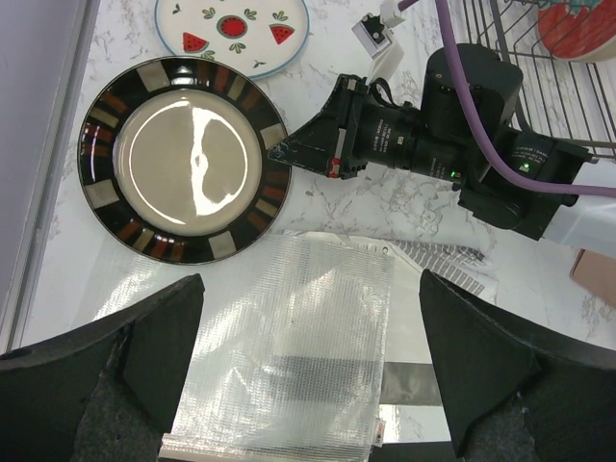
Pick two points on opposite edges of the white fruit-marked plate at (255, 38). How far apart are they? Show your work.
Physical size ≈ 19.5 cm
Edges: (161, 39), (306, 39)
Size in the image = 306 - 161 = 145 px
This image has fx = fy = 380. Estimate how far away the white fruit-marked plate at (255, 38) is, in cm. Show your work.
Depth = focal length · physical size / size in the image = 380 · 19.5 / 145 = 51.1 cm
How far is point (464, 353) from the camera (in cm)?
10.3
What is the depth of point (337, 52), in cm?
53.8
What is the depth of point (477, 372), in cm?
9.5
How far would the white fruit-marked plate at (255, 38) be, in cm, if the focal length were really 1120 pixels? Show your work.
Depth = focal length · physical size / size in the image = 1120 · 19.5 / 145 = 150.6 cm
